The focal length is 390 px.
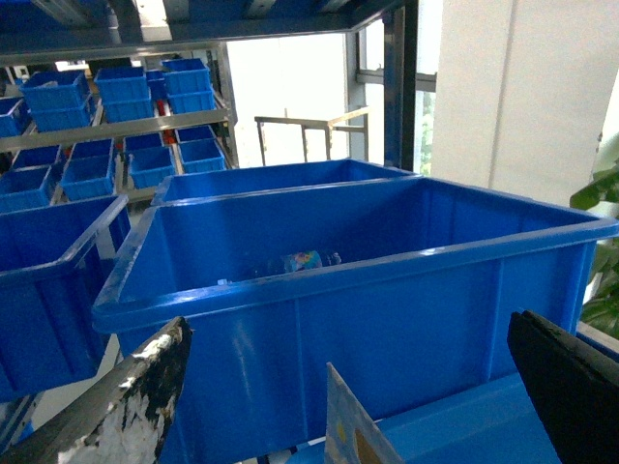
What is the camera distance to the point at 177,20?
2.362 feet

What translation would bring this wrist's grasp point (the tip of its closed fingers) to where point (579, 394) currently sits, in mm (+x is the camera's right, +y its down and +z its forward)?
(44, 8, -22)

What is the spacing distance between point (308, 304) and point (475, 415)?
0.675 feet

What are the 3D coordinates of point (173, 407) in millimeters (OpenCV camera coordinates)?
(-34, 38, 90)

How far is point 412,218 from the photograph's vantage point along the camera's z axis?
2.360 feet

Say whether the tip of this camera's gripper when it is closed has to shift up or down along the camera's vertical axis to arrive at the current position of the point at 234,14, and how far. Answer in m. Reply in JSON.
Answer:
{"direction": "up", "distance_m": 0.468}

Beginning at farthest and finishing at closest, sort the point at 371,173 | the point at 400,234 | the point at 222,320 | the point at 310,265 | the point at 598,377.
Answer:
the point at 371,173 > the point at 400,234 > the point at 310,265 > the point at 222,320 > the point at 598,377

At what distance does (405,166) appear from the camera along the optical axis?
2.774 feet

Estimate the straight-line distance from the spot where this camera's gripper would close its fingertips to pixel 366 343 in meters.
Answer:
0.247

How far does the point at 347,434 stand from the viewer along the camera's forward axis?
0.731ft

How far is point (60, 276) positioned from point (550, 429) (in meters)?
0.528

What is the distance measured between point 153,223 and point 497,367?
0.439 m

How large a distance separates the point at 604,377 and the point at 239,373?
270 mm

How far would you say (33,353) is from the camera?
0.488m

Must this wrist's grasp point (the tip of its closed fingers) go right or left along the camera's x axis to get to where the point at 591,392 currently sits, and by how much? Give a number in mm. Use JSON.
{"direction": "right", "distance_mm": 44}

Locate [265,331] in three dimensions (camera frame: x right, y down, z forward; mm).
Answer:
(-42, 68, 299)

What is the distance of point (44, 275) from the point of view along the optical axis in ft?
1.496

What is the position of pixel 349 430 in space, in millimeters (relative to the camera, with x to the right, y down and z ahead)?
(16, 106, 219)

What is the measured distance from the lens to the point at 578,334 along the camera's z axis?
1.490 feet

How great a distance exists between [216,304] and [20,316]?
1.155 ft

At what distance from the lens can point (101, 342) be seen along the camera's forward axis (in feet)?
1.817

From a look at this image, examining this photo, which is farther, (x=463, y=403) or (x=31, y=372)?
(x=31, y=372)

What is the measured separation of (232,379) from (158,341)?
238 millimetres

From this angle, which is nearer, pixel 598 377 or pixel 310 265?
pixel 598 377

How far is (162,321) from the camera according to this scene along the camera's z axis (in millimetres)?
262

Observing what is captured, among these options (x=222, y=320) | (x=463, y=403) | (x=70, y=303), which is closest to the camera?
(x=222, y=320)

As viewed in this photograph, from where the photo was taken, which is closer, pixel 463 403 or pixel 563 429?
pixel 563 429
